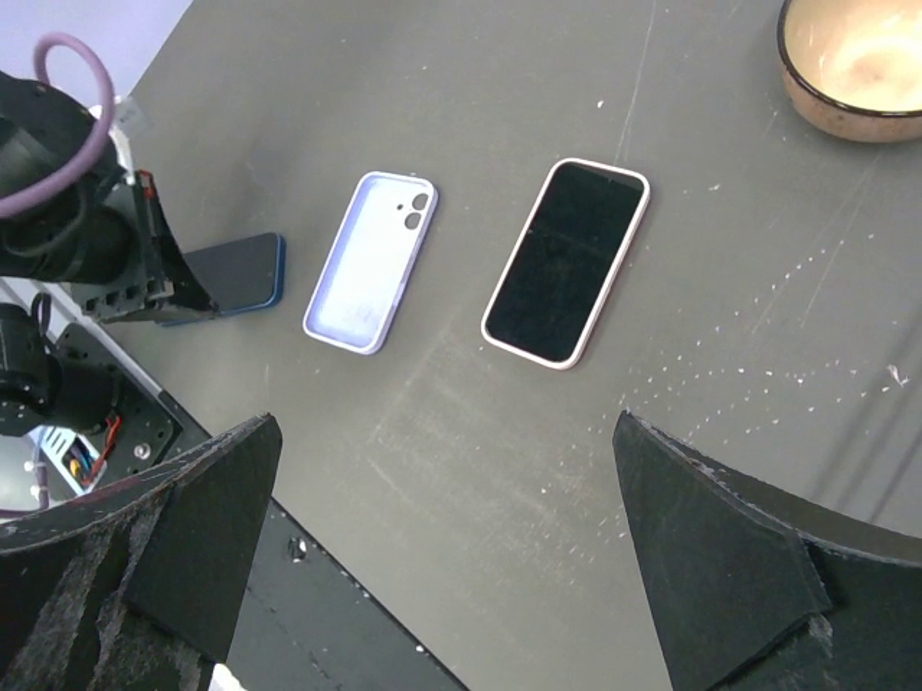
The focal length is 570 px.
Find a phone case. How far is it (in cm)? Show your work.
Position in the image: (379, 238)
Edge pixels: (337, 345), (404, 176)
Size in pixels = √((404 − 337)² + (345 − 176)²) = 182 px
True size ≈ 15.4 cm
Depth = focal length × true size ÷ size in pixels = 570 × 15.4 ÷ 182 = 48.2 cm
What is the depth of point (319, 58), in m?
0.554
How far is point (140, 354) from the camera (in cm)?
54.2
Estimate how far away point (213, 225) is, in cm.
54.9
